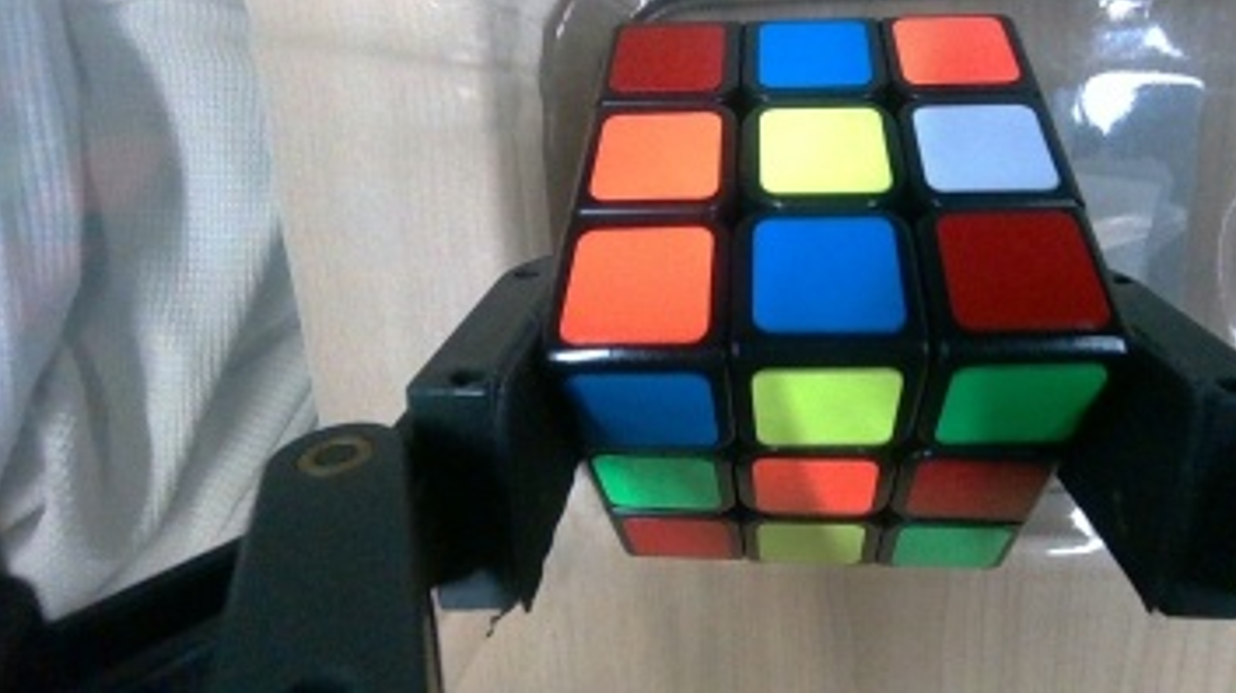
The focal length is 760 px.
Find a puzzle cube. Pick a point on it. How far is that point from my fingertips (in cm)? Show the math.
Where the fingertips would meet: at (794, 316), depth ≈ 11.2 cm
Puzzle cube: at (831, 274), depth ≈ 7.8 cm
Forward = object depth - fingertip depth = 7.8 - 11.2 = -3.4 cm
Right of the fingertips ≈ 0.1 cm
Down from the fingertips ≈ -0.6 cm
Total distance = sqrt(forward^2 + right^2 + down^2) = sqrt((-3.4)^2 + 0.1^2 + (-0.6)^2) = 3.5 cm
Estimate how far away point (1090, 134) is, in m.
0.143
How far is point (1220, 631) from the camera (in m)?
0.171
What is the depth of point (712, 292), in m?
0.078
